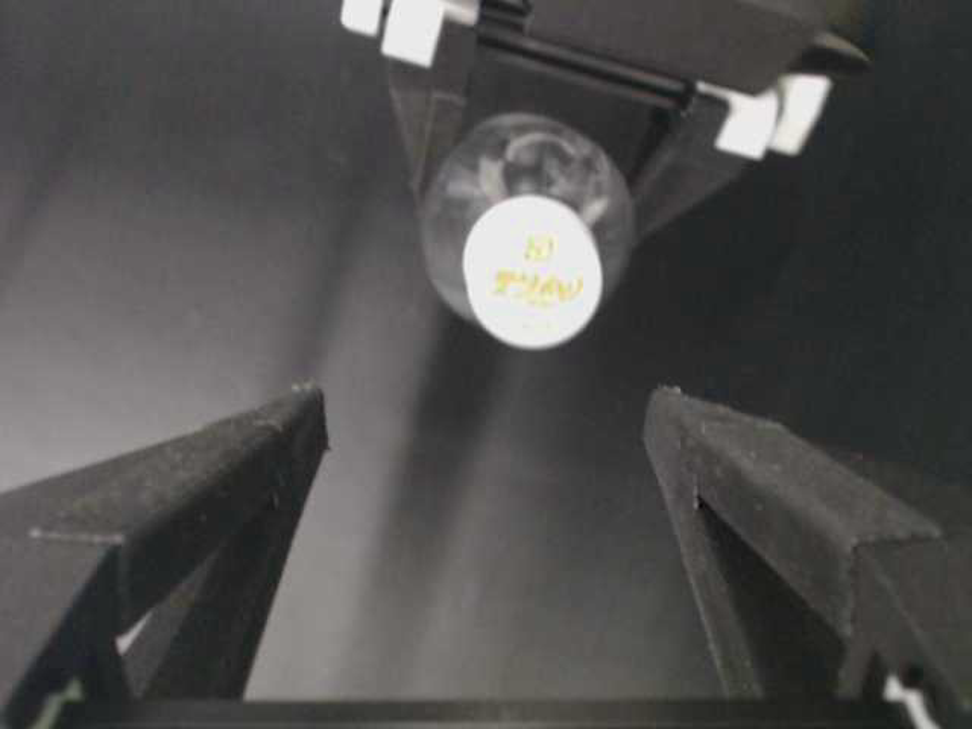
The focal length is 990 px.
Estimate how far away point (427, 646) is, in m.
0.474
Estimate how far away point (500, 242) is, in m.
0.222
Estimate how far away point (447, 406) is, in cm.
44.4
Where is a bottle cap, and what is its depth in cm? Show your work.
Pixel: (532, 272)
Edge pixels: (515, 196), (547, 346)
Size in the image = √((547 − 515)² + (346 − 196)²) = 153 px
True size ≈ 3.5 cm
Depth = focal length × true size ÷ size in the image = 990 × 3.5 ÷ 153 = 22.6 cm
